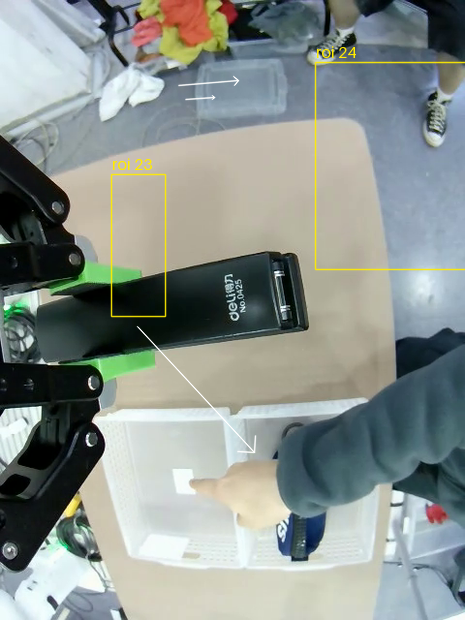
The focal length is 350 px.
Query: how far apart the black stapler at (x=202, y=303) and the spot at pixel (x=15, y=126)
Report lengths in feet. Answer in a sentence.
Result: distance from the black stapler at (x=202, y=303) to the spot at pixel (x=15, y=126) is roughly 6.8 feet
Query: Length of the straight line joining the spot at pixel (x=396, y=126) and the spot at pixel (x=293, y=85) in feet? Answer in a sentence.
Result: In the real scene, the spot at pixel (x=396, y=126) and the spot at pixel (x=293, y=85) are separated by 1.6 feet, point to point.
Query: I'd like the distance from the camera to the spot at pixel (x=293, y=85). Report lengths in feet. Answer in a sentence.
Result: The spot at pixel (x=293, y=85) is at a depth of 4.3 feet.
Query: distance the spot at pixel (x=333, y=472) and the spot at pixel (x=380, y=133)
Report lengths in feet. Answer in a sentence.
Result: Going straight from the spot at pixel (x=333, y=472) to the spot at pixel (x=380, y=133) covers 4.7 feet.
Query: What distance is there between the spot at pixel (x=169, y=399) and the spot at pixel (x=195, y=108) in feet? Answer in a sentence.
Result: Measured point to point, the spot at pixel (x=169, y=399) and the spot at pixel (x=195, y=108) are 4.3 feet apart.
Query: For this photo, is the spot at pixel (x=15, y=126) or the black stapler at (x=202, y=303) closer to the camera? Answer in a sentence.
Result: Between the spot at pixel (x=15, y=126) and the black stapler at (x=202, y=303), the one closer to the camera is the black stapler at (x=202, y=303).
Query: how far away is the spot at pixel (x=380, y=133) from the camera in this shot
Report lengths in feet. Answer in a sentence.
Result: From the viewpoint of this photo, the spot at pixel (x=380, y=133) is 4.1 feet away.
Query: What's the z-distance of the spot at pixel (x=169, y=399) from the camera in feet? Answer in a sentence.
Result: The distance from the camera to the spot at pixel (x=169, y=399) is 1.8 feet.
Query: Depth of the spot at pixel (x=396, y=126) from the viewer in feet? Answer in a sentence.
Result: The picture puts the spot at pixel (x=396, y=126) at a depth of 4.0 feet.
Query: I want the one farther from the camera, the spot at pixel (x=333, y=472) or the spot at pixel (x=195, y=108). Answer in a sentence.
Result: Of the spot at pixel (x=333, y=472) and the spot at pixel (x=195, y=108), the one with the larger depth is the spot at pixel (x=195, y=108).
